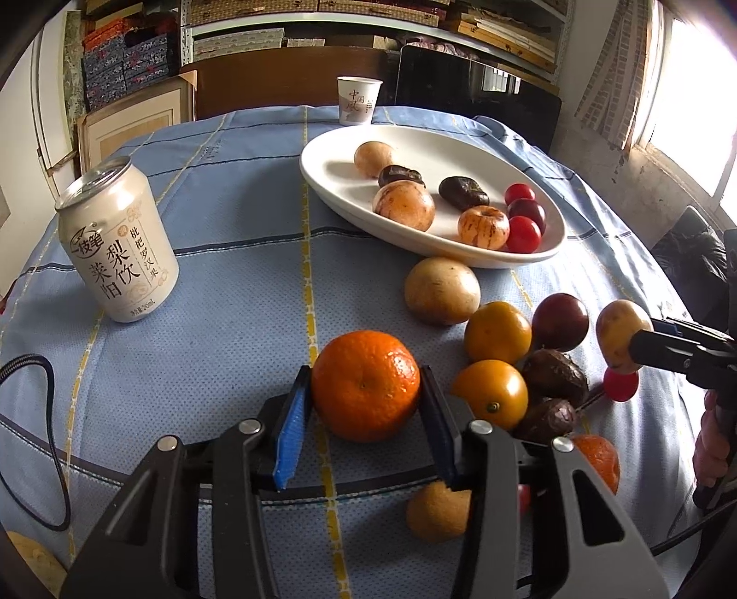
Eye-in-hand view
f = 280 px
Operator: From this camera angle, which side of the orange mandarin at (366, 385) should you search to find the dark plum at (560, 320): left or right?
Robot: Right.
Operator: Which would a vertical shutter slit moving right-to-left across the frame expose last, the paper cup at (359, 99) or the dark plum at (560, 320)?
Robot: The paper cup.
